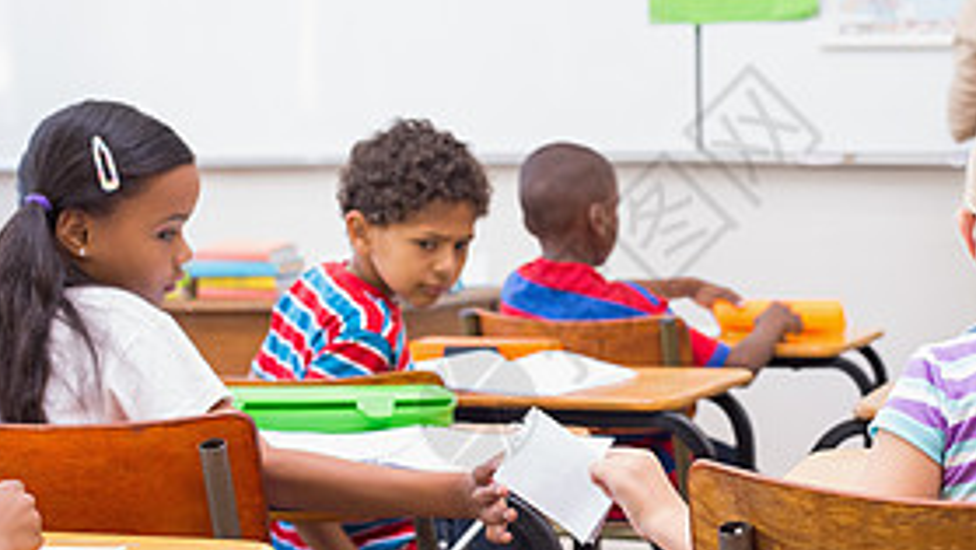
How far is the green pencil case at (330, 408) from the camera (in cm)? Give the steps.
Edge pixels: (237, 407), (455, 407)
Actual span: about 24.4 cm
Span in pixels = 455 - 237 = 218 px
Focal length: about 1900 px
Depth = focal length * actual span / span in pixels = 1900 * 24.4 / 218 = 212.7 cm
